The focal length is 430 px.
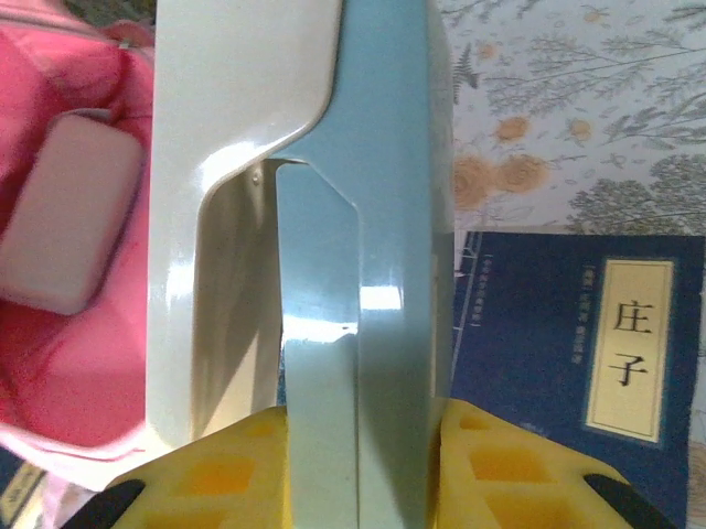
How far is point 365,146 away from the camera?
68 millimetres

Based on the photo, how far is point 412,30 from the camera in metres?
0.065

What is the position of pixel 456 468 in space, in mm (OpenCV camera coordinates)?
(16, 33, 70)

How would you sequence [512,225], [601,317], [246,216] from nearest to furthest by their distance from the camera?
[246,216] < [601,317] < [512,225]

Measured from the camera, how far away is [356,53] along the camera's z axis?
0.067m

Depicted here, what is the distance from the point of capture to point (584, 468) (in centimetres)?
6.5

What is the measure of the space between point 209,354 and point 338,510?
0.039 m

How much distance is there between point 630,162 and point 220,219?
288mm

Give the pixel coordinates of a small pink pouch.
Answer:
(70, 215)

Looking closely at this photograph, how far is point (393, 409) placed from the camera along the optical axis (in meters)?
0.073

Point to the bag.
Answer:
(66, 365)

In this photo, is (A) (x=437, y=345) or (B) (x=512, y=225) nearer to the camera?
(A) (x=437, y=345)

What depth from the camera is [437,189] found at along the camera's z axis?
0.227 feet

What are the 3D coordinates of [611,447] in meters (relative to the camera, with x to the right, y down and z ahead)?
(0.133, 0.096, 0.221)

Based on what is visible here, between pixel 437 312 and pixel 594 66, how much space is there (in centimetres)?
32.4

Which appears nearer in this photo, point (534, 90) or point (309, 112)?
point (309, 112)

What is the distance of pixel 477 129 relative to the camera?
32.9cm

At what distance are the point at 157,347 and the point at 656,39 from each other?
37.2 cm

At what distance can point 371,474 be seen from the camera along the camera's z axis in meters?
0.075
